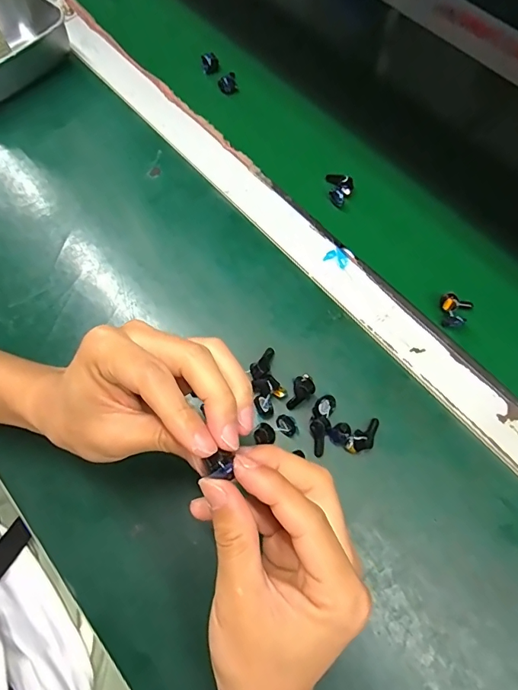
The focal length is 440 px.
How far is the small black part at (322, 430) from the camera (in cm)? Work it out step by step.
Opposite edges: (329, 394), (315, 456)
Real size ≈ 5.0 cm
Size in the image = sqrt((329 - 315)^2 + (456 - 394)^2) = 64 px
Depth = focal length * real size / size in the image = 440 * 5.0 / 64 = 34.4 cm
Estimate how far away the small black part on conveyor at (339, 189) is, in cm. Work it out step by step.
Opposite edges: (339, 174), (339, 209)
Real size ≈ 3.4 cm
Size in the image = 209 - 174 = 35 px
Depth = focal length * real size / size in the image = 440 * 3.4 / 35 = 42.7 cm
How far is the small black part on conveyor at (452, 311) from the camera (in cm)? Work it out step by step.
Opposite edges: (452, 292), (452, 328)
Real size ≈ 3.0 cm
Size in the image = 328 - 292 = 36 px
Depth = focal length * real size / size in the image = 440 * 3.0 / 36 = 36.7 cm
